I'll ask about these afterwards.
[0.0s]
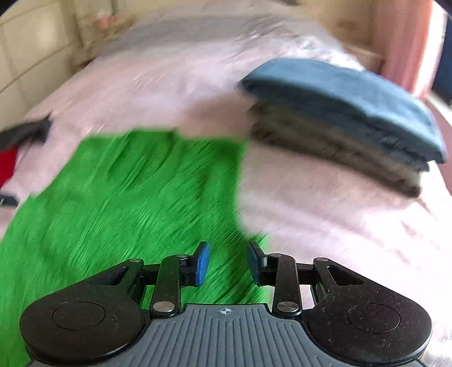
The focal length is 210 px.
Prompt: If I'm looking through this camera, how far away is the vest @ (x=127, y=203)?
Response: 20.3 cm.

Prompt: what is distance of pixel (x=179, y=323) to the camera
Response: 5.0 cm.

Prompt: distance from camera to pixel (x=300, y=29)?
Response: 68.2 cm.

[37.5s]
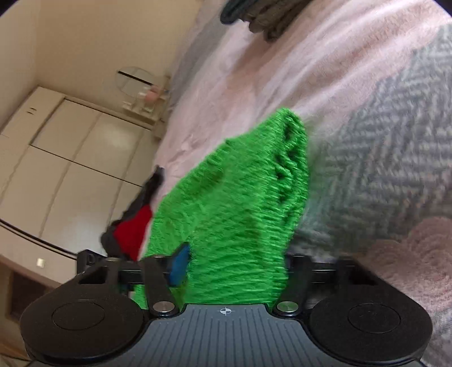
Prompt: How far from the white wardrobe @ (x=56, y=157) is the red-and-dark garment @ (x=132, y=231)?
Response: 176.3 cm.

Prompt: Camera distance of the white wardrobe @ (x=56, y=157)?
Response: 161.9 cm.

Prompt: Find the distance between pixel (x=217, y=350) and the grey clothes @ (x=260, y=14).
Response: 41.1 cm.

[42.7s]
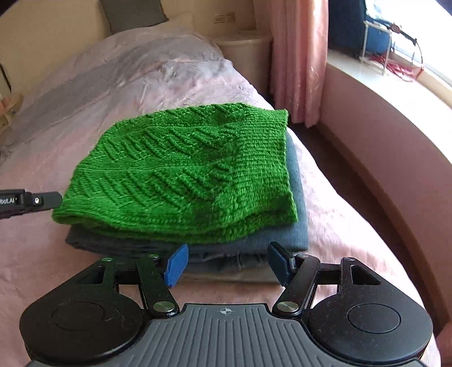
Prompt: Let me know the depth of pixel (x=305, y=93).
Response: 105.6 cm.

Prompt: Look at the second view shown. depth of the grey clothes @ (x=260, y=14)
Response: 25.8 cm.

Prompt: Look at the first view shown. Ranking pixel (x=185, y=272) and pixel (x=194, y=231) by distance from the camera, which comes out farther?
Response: Pixel (x=194, y=231).

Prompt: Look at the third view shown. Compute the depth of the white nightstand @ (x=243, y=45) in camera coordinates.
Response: 105.9 cm.

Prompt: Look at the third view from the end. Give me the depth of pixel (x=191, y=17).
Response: 79.7 cm.

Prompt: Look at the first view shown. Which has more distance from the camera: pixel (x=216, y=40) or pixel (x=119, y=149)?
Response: Pixel (x=216, y=40).

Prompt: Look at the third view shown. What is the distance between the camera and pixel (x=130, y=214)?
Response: 20.4 cm.

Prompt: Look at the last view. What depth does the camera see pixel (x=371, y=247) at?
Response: 24.3 cm.

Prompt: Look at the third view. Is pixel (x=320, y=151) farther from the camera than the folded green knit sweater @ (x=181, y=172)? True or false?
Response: True.

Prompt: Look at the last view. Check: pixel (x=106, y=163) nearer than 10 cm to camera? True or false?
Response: False.

